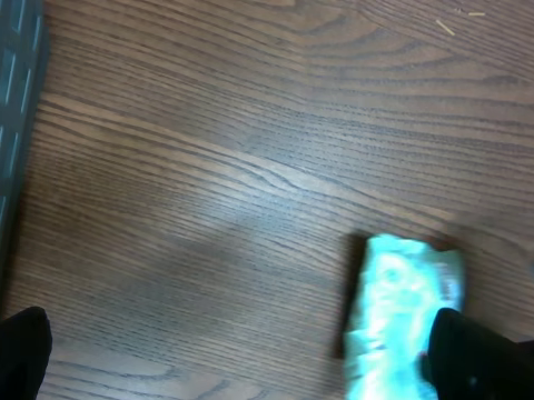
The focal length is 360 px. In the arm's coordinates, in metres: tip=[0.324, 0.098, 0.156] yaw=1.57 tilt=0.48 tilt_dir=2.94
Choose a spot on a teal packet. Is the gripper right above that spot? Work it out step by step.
Teal packet: at (409, 273)
Going straight down, the gripper lands at: (209, 250)
Gap right in the image ≈ 0.137 m
Gap up in the image ≈ -0.013 m
Image right, in the arm's axes = (cos(yaw), sin(yaw)) = (cos(1.57), sin(1.57)) = (0.001, 1.000)
Image up, in the arm's axes = (-sin(yaw), cos(yaw)) = (-1.000, 0.001)
Move = gap right × image right + gap up × image up = 0.137 × (0.001, 1.000) + (-0.013) × (-1.000, 0.001) = (0.013, 0.137) m
Goal = tip + move = (0.324, 0.098) + (0.013, 0.137) = (0.337, 0.235) m
Distance to move = √(0.013² + 0.137²) = 0.138 m
Lined up (within 0.02 m)? 0.138 ≥ 0.02, so no
